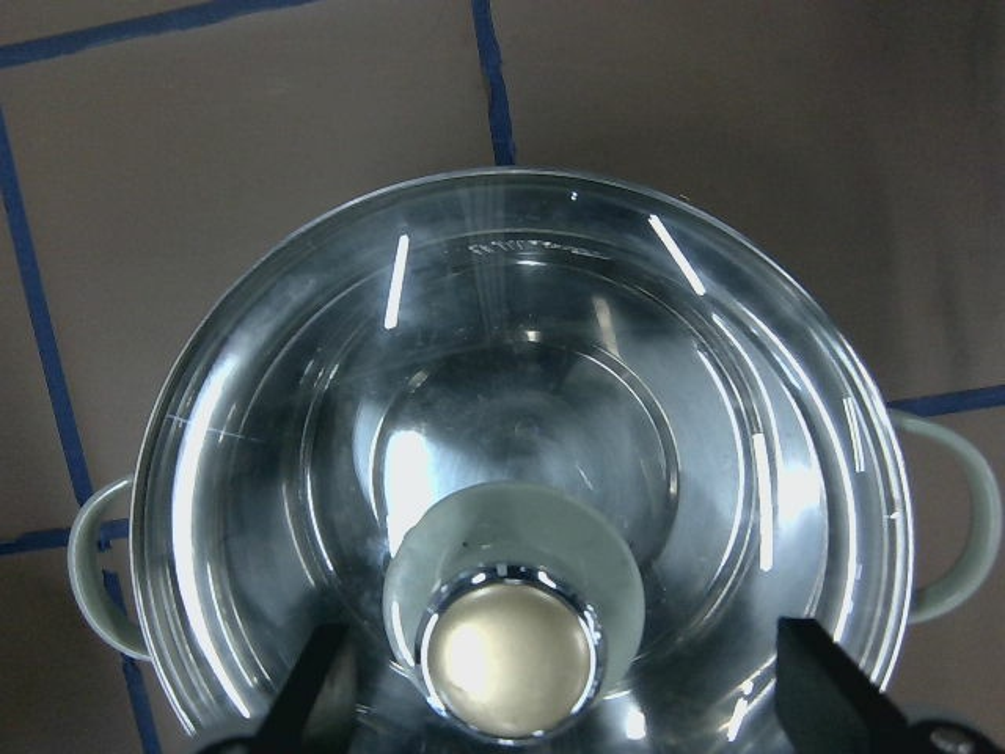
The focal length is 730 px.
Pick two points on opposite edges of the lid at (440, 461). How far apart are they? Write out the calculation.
Actual span ≈ 23.6 cm
Edges: (140, 461), (900, 461)
Apparent span = 900 - 140 = 760 px
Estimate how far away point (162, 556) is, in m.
0.236
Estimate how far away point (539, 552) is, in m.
0.178
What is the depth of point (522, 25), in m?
0.335
